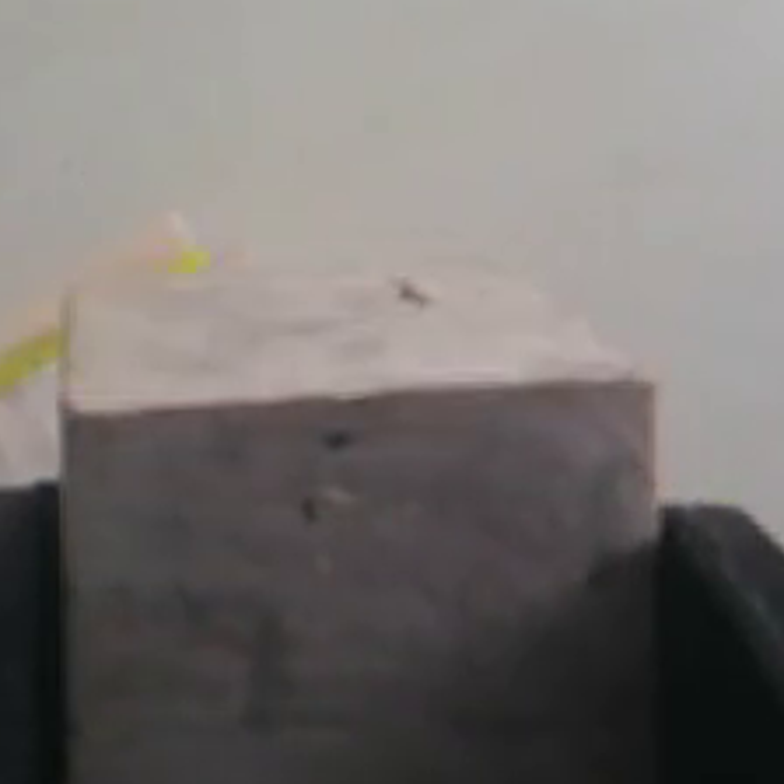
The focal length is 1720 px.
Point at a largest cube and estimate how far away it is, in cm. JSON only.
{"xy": [358, 523], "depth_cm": 10.8}
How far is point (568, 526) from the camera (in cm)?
11.0
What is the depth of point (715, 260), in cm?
45.9
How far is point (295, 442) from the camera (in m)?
0.107
